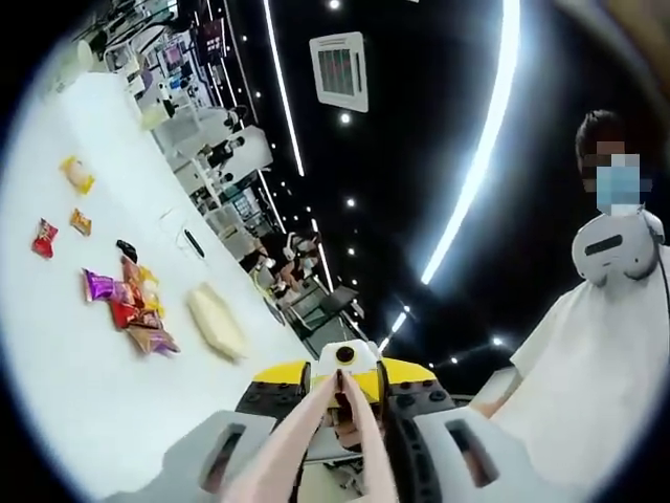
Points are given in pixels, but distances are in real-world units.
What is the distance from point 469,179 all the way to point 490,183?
416mm

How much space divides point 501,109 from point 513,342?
2951mm

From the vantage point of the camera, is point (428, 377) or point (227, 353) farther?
point (227, 353)

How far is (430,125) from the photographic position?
6.033 feet

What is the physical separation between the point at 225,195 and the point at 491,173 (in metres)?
4.114

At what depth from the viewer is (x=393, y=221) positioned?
3.387 meters

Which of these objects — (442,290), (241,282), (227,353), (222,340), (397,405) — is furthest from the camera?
(442,290)

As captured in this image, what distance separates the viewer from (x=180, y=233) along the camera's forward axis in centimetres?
56.6

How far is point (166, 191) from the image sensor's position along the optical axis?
59.1 centimetres

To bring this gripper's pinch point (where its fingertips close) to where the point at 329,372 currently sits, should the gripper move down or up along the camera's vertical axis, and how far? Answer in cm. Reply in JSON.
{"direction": "down", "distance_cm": 8.7}

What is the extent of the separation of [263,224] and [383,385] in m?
5.215

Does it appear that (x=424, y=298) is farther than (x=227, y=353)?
Yes

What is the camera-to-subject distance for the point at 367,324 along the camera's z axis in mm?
5341

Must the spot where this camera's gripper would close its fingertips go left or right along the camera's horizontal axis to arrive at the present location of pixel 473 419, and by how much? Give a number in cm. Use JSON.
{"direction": "right", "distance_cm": 4.5}

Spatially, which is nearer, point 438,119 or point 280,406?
point 280,406

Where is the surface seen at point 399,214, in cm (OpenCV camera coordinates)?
(87.5, -64.5, 316.2)

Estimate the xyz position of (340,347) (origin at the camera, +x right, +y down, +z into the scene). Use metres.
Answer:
(0.001, 0.112, 0.263)

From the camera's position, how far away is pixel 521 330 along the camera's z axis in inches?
82.54

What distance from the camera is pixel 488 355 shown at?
2.860 meters

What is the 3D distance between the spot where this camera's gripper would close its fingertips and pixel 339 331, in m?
5.155

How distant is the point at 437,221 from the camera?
2636 millimetres

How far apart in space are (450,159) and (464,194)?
0.507 meters

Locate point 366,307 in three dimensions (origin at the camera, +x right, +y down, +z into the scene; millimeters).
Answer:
(664, 1236, 5406)

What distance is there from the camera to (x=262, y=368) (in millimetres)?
558

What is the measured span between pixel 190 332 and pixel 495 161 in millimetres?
2319

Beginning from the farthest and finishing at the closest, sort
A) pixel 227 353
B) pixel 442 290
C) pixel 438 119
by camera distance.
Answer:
pixel 442 290 > pixel 438 119 > pixel 227 353

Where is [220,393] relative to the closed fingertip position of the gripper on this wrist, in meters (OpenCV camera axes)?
(-0.194, 0.172, 0.150)
